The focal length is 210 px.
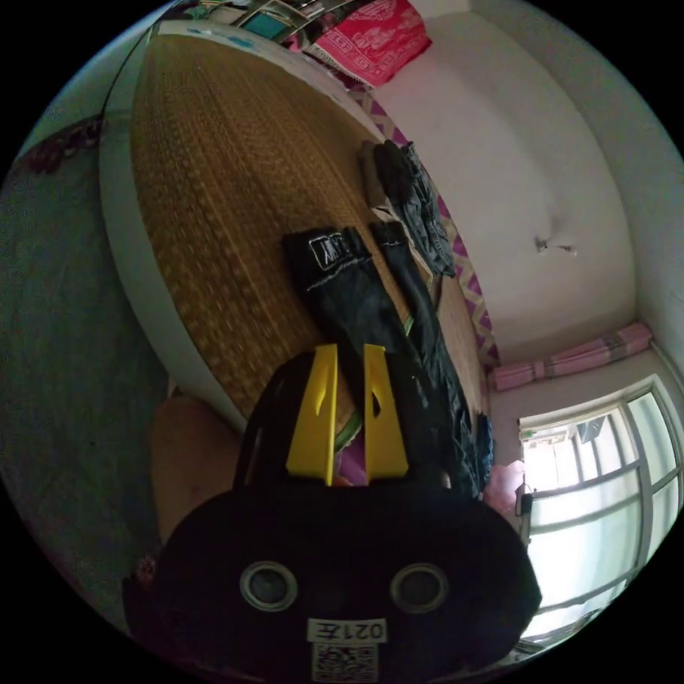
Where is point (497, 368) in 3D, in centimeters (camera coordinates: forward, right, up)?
(193.2, 168.3, -28.8)

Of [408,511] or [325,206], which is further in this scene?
[325,206]

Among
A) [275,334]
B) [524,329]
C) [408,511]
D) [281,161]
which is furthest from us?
[524,329]

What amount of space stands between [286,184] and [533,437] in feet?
7.736

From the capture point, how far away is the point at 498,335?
1963mm

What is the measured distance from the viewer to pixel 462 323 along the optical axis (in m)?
1.223

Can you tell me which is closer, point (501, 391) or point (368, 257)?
point (368, 257)

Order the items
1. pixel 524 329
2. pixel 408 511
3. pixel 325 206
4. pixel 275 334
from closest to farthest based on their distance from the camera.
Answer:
pixel 408 511, pixel 275 334, pixel 325 206, pixel 524 329

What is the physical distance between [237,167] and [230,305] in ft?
0.509

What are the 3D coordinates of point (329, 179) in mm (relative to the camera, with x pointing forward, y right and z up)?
(305, -24, 278)

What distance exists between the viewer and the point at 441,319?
2.223ft

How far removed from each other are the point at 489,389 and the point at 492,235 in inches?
62.16

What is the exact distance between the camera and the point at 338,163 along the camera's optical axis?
35.8cm

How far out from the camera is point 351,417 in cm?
19.6

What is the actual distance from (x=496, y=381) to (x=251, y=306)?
97.32 inches

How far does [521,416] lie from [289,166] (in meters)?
2.375

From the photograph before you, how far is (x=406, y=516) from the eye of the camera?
42mm

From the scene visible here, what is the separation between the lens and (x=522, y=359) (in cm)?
193.1

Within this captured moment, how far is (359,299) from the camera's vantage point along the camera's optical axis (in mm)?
229

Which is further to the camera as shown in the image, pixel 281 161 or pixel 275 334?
pixel 281 161

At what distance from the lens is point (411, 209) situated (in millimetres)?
411

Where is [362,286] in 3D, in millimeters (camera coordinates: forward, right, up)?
(240, 24, 64)

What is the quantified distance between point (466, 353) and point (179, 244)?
123.2cm
